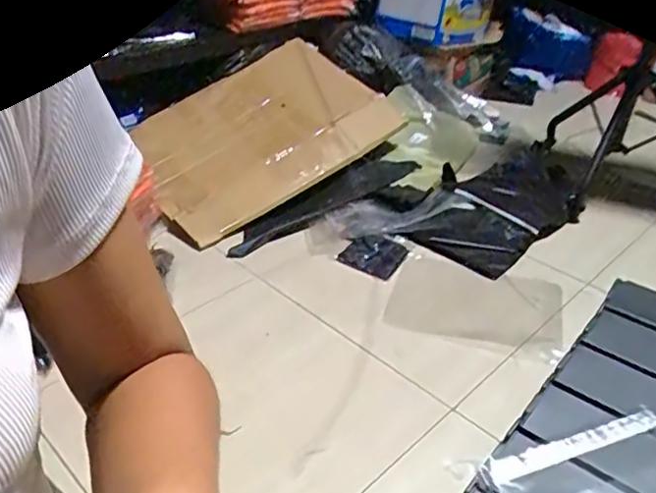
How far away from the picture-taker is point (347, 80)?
167.9 centimetres

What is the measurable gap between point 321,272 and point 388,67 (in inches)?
27.40

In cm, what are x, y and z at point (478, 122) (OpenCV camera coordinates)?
(44.4, -36.6, 177.5)

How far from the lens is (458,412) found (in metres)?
1.008

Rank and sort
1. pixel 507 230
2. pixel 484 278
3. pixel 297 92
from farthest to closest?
pixel 297 92 → pixel 507 230 → pixel 484 278

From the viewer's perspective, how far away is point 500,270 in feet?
4.630

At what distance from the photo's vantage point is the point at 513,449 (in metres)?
0.402

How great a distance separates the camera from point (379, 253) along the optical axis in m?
1.322

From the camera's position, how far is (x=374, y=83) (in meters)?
1.684

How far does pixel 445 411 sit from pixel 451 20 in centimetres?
119.4

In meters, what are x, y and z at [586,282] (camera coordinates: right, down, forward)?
(0.591, 0.082, 1.377)

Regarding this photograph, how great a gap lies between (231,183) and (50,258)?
1.301 m

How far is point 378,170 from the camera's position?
164.1 centimetres

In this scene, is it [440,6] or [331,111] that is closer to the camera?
[331,111]

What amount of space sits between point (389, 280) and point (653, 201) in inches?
47.57

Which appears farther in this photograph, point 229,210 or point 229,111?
point 229,111

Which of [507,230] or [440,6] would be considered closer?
[507,230]

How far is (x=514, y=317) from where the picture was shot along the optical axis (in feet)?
4.119

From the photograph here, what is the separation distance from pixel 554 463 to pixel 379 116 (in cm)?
131.1

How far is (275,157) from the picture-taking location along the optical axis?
1534 mm

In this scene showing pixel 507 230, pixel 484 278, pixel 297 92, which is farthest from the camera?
pixel 297 92

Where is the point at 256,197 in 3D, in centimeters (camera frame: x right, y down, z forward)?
(-17.5, -11.9, 147.8)

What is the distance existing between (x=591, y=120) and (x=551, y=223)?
0.980 ft
